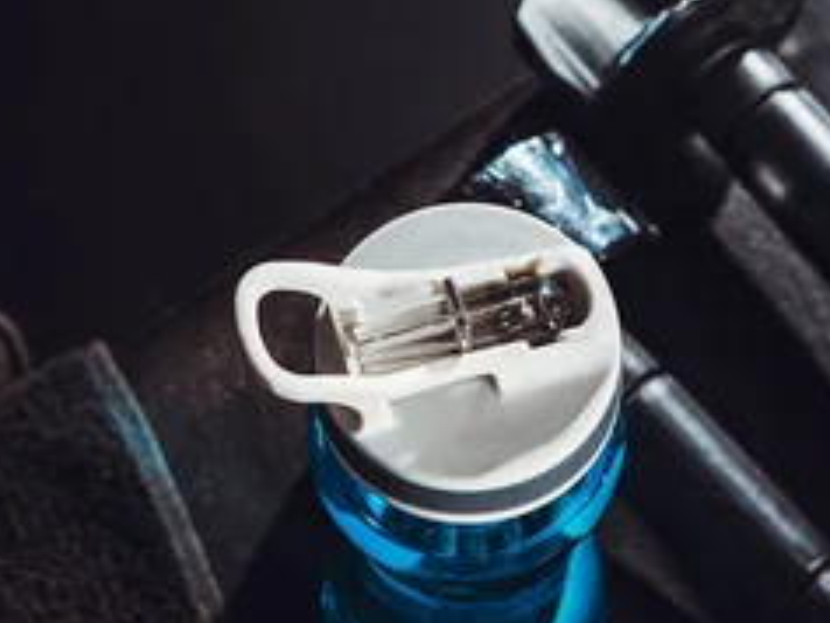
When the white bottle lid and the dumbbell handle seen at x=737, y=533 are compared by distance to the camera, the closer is the white bottle lid.
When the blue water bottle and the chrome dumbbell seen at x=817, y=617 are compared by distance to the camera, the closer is the blue water bottle.
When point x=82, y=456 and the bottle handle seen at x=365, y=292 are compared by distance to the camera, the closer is the bottle handle seen at x=365, y=292.
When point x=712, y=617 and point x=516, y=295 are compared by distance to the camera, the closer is point x=516, y=295.
